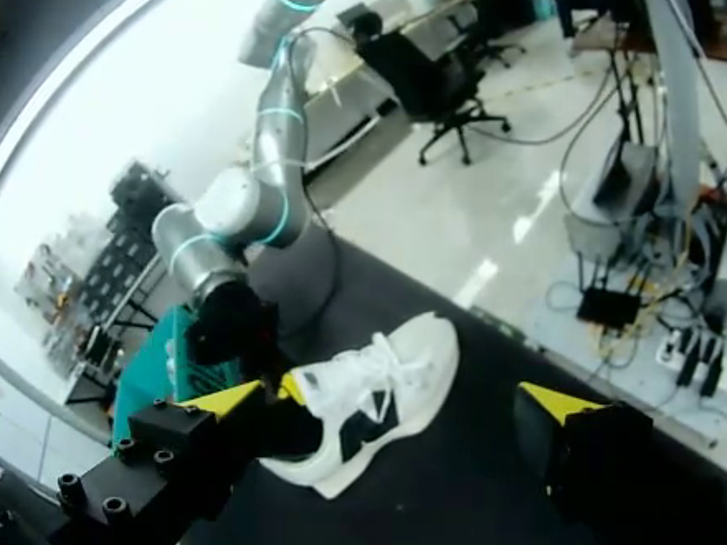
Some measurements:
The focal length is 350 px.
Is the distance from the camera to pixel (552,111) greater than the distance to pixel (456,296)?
Yes
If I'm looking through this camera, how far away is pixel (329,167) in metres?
3.4 m
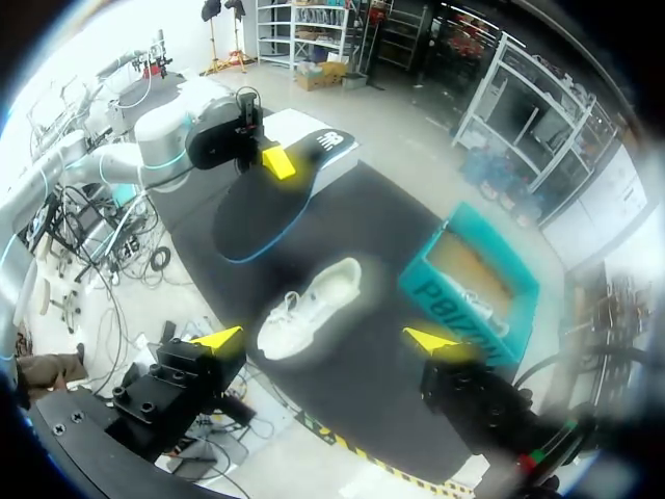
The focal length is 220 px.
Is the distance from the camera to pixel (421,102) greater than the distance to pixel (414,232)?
Yes
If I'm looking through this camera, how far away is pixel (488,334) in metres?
0.4 m
